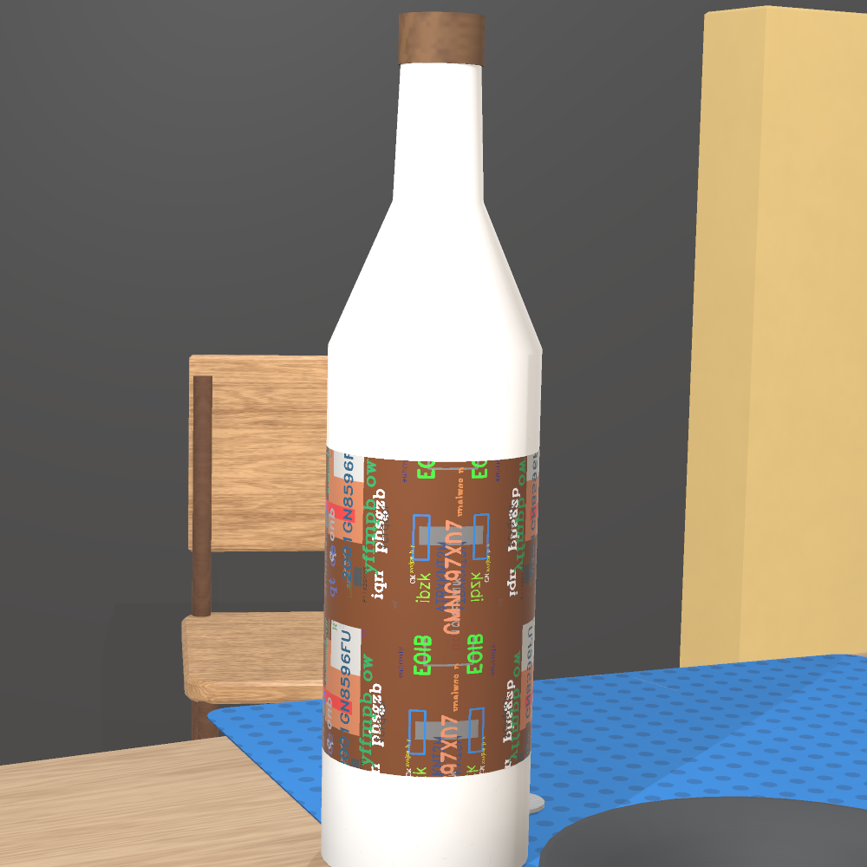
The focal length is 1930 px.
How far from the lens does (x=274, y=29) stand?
296.2cm

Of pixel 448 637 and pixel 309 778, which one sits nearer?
pixel 448 637

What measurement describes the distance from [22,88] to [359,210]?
54.3 centimetres

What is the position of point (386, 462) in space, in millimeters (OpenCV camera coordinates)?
(-16, 10, 655)

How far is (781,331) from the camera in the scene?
283.5cm

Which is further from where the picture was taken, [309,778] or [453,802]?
[309,778]

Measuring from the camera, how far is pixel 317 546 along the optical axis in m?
2.904

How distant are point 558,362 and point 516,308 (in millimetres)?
2430

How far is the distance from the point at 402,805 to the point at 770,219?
2233 mm

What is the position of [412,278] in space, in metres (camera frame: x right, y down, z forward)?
(-0.007, -0.053, 0.656)

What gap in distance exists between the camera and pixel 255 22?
2.956 metres

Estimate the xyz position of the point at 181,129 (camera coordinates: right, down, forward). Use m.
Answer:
(-0.386, -0.466, 2.961)

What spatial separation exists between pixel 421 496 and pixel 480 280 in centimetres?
7.6

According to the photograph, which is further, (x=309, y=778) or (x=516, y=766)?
(x=309, y=778)

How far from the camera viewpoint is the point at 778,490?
2869mm

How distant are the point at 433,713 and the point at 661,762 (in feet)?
0.638

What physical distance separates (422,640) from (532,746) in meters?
0.202

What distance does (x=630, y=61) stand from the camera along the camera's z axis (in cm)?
304.5

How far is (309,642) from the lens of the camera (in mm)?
2732

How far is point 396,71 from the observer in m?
2.996

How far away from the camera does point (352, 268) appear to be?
3.026 meters
